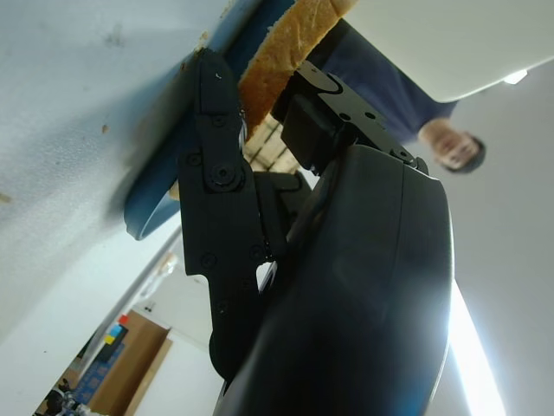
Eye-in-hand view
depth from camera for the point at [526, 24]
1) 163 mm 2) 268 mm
1)
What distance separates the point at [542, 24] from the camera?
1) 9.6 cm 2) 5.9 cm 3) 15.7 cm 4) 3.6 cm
3)
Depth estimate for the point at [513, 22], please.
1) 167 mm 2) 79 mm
1)
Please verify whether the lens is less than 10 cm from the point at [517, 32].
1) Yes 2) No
2)
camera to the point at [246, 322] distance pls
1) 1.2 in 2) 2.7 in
2)
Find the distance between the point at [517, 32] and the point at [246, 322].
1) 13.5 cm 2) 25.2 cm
2)
